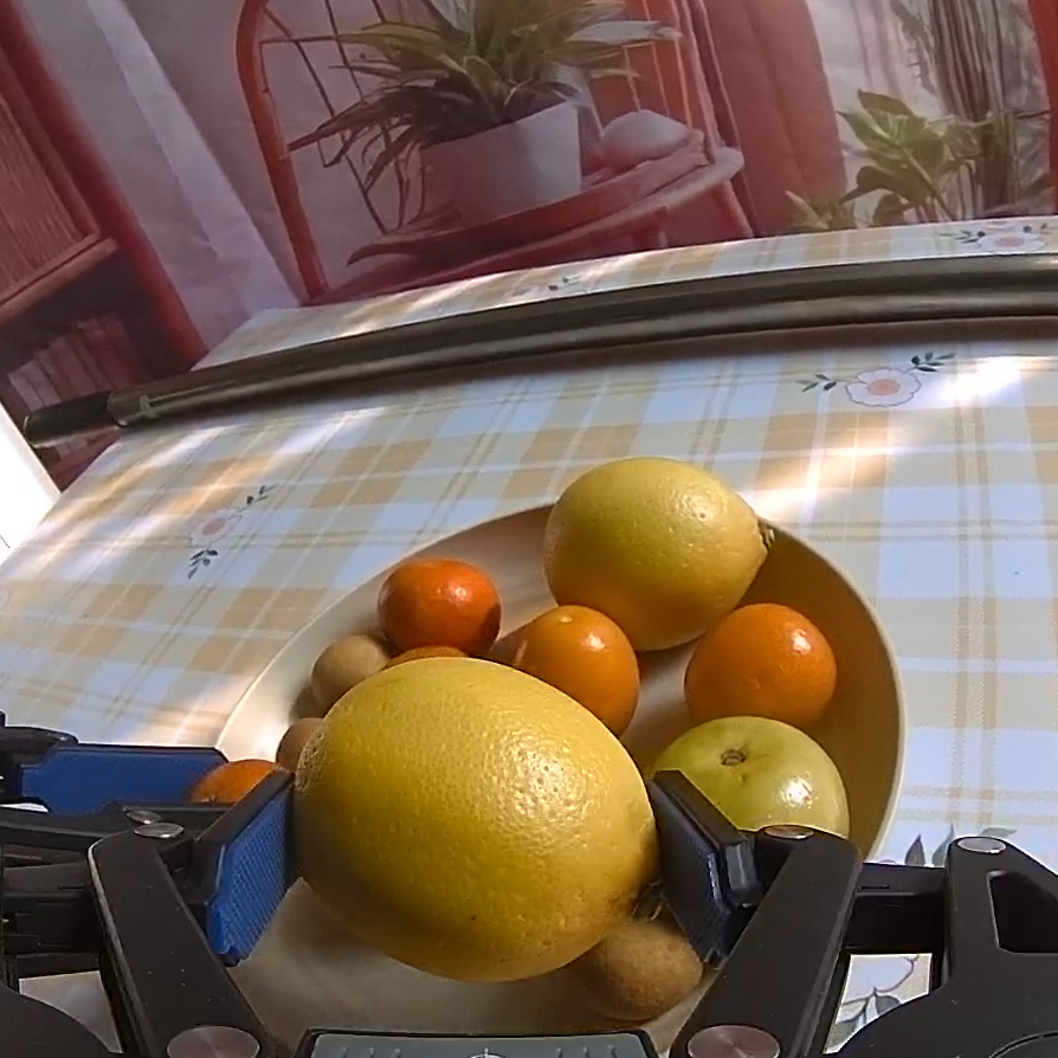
Which way the bowl @ (309, 975) moves to reach the green apple @ (762, 772), left or right in the image: right.
Pushing the lemon @ (472, 826) to the bowl @ (309, 975) moves it, in depth from the camera, farther
Sliding the bowl @ (309, 975) over to the green apple @ (762, 772) would move it in the image in this vertical direction: up.
The bowl @ (309, 975), compared to the lemon @ (472, 826), appears on the left side in the image.
